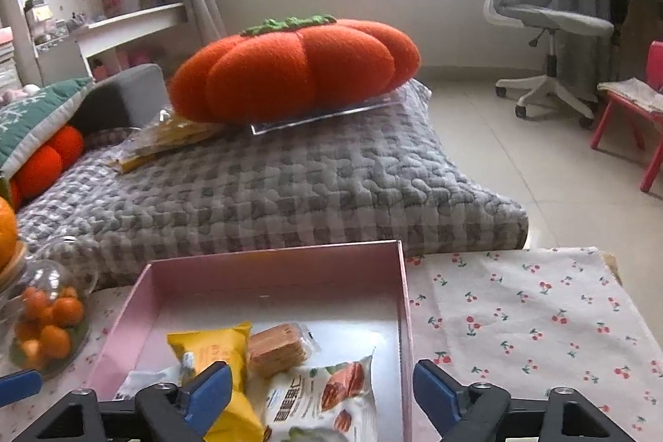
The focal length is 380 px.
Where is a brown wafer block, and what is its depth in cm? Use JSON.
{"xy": [277, 348], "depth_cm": 27.0}
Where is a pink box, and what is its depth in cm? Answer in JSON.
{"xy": [403, 291], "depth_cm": 27.5}
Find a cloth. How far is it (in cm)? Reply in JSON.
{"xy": [549, 323], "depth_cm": 27.3}
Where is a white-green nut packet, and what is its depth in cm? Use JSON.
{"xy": [322, 408], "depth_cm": 22.2}
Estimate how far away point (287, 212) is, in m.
0.367
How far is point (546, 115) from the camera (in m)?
1.335
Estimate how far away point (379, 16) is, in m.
1.606
